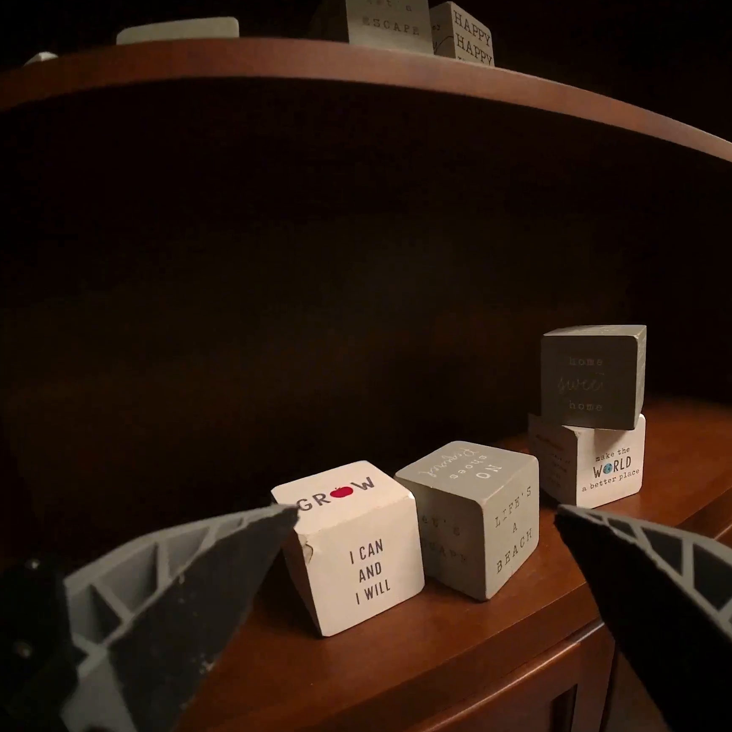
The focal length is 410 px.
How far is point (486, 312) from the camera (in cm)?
53.5
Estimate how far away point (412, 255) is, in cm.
47.1
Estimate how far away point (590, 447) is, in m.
0.33
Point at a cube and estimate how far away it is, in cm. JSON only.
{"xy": [476, 494], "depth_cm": 24.8}
